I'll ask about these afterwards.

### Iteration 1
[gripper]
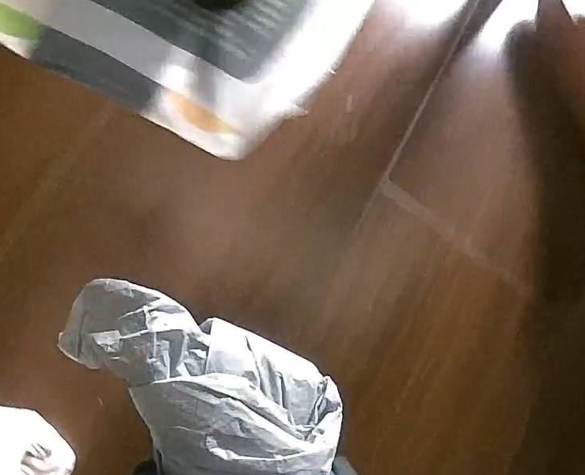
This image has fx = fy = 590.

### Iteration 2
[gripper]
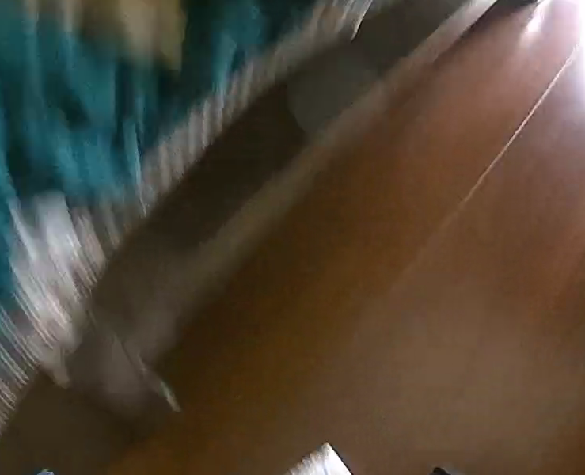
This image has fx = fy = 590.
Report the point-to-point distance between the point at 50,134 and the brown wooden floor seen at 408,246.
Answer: 31.1 cm
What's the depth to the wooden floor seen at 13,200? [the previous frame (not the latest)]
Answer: 27.7 cm
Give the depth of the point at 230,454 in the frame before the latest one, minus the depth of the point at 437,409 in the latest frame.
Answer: -24.7 cm
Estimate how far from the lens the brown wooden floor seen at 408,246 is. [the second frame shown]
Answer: 42.3 cm
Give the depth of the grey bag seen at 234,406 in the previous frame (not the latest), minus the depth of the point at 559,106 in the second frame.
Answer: -36.4 cm
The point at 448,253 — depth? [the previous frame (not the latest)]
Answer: 34.3 cm
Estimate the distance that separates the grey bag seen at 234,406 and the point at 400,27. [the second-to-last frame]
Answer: 33.5 cm
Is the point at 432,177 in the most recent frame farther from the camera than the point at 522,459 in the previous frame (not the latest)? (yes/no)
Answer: yes
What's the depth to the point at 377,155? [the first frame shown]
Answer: 35.0 cm
